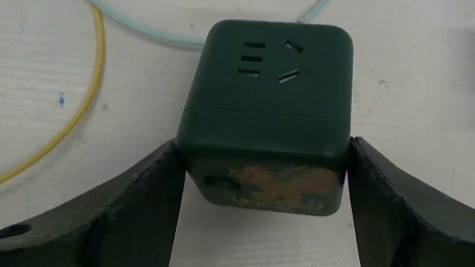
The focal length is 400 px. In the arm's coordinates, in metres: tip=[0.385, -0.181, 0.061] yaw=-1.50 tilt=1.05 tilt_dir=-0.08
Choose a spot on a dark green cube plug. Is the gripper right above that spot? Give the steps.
Dark green cube plug: pixel (264, 134)
Spot straight below the gripper: (268, 147)
Error right in the picture ≈ -0.006 m
Error up in the picture ≈ 0.003 m
Picture right, in the arm's axes = (cos(yaw), sin(yaw)) = (cos(-1.50), sin(-1.50)) = (0.071, -0.997)
Picture up, in the arm's axes = (-sin(yaw), cos(yaw)) = (0.997, 0.071)
Move = error right × picture right + error up × picture up = -0.006 × (0.071, -0.997) + 0.003 × (0.997, 0.071) = (0.003, 0.006) m
Goal = tip + move = (0.385, -0.181) + (0.003, 0.006) = (0.388, -0.175) m
Length of the move = √(0.003² + 0.006²) = 0.007 m
Lined up (within 0.02 m)? 0.007 < 0.02, so yes
